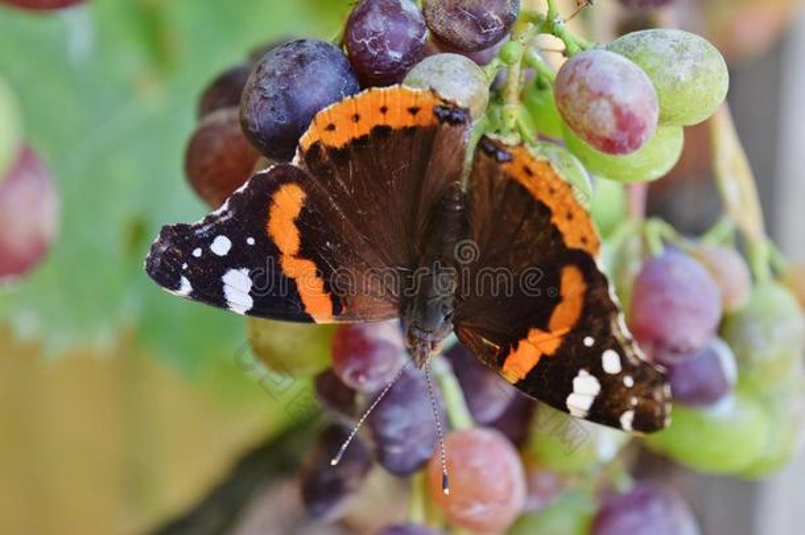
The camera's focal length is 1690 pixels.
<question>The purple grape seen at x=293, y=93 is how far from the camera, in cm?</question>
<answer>17.9 centimetres.</answer>
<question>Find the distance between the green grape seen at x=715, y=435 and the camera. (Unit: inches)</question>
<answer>8.8 inches.</answer>
